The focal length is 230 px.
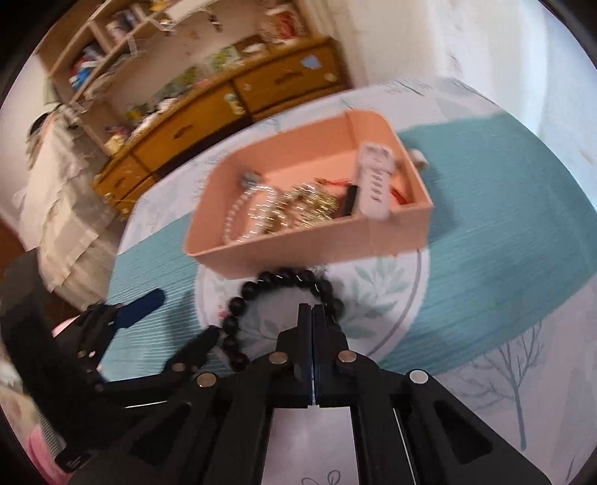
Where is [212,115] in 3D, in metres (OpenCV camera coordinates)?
(-0.333, -0.488, 0.634)

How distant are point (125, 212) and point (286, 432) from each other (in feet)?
4.092

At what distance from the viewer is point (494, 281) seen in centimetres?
11.2

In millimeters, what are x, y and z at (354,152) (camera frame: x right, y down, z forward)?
(44, -98, 199)

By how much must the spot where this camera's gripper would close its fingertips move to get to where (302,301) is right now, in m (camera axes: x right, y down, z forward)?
(-0.005, -0.006, 0.023)

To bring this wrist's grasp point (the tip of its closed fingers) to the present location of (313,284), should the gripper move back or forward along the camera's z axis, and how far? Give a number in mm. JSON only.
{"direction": "forward", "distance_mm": 20}

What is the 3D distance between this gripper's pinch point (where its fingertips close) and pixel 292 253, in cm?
4.4

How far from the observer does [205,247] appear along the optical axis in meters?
0.177

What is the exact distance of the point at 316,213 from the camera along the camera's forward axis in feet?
0.577

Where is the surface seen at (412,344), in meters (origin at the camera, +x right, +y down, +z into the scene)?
(0.061, 0.051, 0.116)

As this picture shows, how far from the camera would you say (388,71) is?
0.342 metres

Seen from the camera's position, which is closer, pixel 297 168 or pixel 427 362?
pixel 427 362

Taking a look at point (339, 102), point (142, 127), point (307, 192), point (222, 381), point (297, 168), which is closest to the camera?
point (222, 381)

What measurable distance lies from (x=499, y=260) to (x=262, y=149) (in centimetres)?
22.0

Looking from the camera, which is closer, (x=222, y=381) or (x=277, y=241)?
(x=222, y=381)

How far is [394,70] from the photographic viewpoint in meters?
0.335

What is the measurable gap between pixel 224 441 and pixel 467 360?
128mm

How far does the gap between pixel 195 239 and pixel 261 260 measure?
64mm

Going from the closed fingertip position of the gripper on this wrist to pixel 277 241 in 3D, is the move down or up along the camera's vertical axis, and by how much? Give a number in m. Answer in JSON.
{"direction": "up", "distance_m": 0.045}

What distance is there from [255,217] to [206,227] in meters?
0.046

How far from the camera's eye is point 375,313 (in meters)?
0.133

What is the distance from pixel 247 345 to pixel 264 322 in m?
0.021

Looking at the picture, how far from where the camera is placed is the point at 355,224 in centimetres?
12.1

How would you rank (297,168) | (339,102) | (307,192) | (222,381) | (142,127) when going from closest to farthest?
1. (222,381)
2. (307,192)
3. (297,168)
4. (339,102)
5. (142,127)

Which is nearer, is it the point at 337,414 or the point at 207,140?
the point at 337,414

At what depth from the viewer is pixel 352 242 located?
0.443 feet

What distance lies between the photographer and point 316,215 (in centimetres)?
17.5
